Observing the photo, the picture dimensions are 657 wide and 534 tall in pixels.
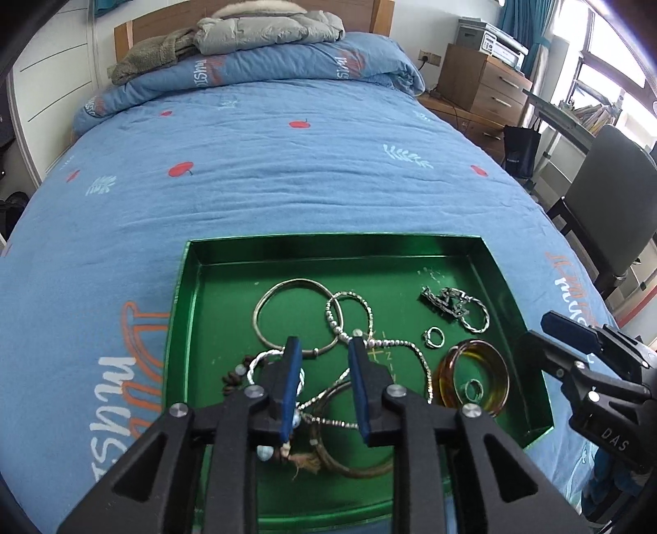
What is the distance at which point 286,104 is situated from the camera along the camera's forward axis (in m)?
0.525

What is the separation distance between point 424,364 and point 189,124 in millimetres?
626

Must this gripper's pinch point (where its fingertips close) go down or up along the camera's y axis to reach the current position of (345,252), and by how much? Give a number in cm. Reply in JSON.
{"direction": "up", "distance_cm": 5.8}

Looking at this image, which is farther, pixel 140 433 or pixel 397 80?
pixel 397 80

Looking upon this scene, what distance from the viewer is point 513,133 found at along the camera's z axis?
1.031 meters

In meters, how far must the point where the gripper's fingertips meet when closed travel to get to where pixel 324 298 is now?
0.084

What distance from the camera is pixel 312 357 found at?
18.2cm

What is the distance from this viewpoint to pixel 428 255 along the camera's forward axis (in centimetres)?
25.3

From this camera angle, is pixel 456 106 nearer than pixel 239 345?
No

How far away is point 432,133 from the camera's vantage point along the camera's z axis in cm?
52.6

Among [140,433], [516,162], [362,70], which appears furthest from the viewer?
[516,162]

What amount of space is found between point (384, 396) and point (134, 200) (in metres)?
0.383

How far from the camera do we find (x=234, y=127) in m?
0.421

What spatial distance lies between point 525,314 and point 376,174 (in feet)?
0.929

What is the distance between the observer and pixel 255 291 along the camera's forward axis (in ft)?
0.685

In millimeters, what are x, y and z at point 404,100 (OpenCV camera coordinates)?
(292, -647, 730)

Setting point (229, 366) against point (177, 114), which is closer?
point (229, 366)

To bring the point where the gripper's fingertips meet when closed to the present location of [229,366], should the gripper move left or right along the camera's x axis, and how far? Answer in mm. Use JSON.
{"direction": "left", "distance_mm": 71}

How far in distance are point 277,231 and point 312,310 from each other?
0.324ft

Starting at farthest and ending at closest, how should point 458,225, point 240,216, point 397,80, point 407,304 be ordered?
point 397,80, point 458,225, point 240,216, point 407,304

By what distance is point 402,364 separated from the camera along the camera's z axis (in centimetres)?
18.6

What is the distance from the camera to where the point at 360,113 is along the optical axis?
1.731ft

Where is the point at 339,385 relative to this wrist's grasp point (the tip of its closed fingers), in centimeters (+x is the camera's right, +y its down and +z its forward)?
(1.0, 3.9, 3.1)

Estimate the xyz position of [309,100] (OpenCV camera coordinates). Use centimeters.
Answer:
(-4.3, -47.7, 56.1)

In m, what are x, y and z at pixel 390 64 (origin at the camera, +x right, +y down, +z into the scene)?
(0.273, -0.883, 0.747)

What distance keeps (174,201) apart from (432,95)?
1.567 m

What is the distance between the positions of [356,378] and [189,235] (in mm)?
232
